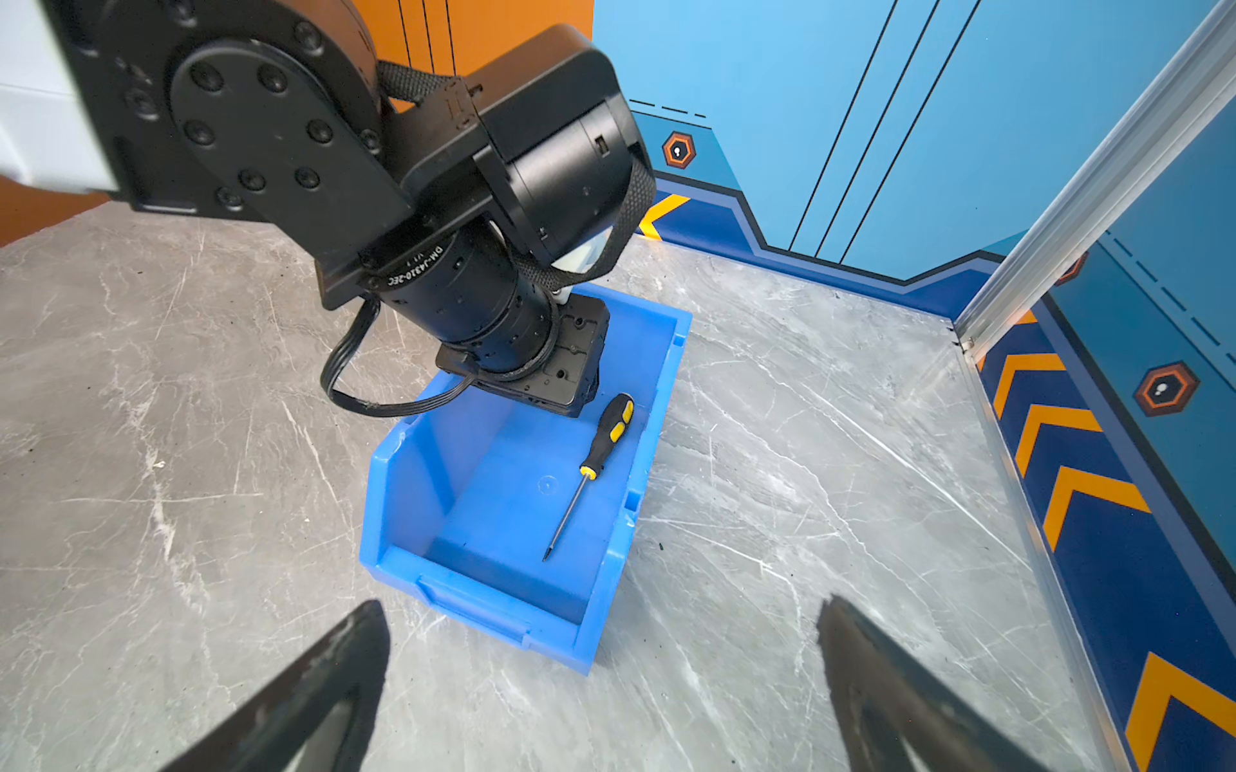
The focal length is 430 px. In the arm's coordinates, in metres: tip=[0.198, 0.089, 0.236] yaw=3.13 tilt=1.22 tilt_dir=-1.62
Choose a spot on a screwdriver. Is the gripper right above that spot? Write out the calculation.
Screwdriver: pixel (615, 419)
Going straight down, the gripper lands at: (570, 738)
Gap right in the picture ≈ 0.032 m
Gap up in the picture ≈ 0.210 m
Picture right, in the arm's axes = (cos(yaw), sin(yaw)) = (cos(3.13), sin(3.13)) = (-1.000, 0.012)
Picture up, in the arm's axes = (-sin(yaw), cos(yaw)) = (-0.012, -1.000)
Move = gap right × picture right + gap up × picture up = 0.032 × (-1.000, 0.012) + 0.210 × (-0.012, -1.000) = (-0.035, -0.210) m
Target = tip + move = (0.198, 0.089) + (-0.035, -0.210) = (0.163, -0.121) m
Distance to move = √((-0.035)² + (-0.210)²) = 0.213 m
Lined up (within 0.02 m)? 0.213 ≥ 0.02, so no
